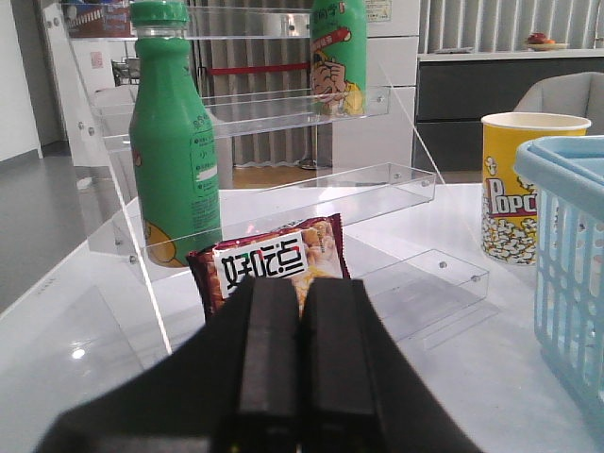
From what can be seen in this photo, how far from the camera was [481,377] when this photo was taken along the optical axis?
1.303ft

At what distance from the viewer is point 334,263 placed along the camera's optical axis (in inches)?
16.03

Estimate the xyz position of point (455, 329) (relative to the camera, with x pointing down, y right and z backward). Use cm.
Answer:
(12.4, 15.2, -46.3)

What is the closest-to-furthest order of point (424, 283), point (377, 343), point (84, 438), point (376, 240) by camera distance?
point (84, 438) → point (377, 343) → point (424, 283) → point (376, 240)

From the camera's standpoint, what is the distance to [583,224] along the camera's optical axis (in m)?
0.321

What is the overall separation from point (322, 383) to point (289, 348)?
0.014 m

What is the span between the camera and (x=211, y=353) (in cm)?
7.8

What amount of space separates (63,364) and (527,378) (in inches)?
16.10

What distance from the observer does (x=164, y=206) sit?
36.7 centimetres

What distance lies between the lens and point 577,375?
356 millimetres

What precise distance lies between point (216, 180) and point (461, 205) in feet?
1.807

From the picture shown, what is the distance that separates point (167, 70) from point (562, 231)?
1.050 feet

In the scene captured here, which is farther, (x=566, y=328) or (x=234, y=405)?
(x=566, y=328)

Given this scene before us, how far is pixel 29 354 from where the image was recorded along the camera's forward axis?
0.443 metres

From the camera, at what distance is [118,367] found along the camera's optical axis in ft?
1.382

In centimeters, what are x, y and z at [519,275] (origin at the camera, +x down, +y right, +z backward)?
(8.4, 26.3, -56.6)

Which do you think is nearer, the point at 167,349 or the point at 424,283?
the point at 167,349

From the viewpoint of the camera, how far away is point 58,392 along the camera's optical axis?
15.48 inches

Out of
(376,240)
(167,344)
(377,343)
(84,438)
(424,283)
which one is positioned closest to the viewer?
(84,438)

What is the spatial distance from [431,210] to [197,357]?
756 mm

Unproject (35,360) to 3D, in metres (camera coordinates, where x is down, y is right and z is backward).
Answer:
(0.144, -0.248, -0.434)

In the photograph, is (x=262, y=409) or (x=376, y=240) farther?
(x=376, y=240)

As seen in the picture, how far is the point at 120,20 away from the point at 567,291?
0.459m
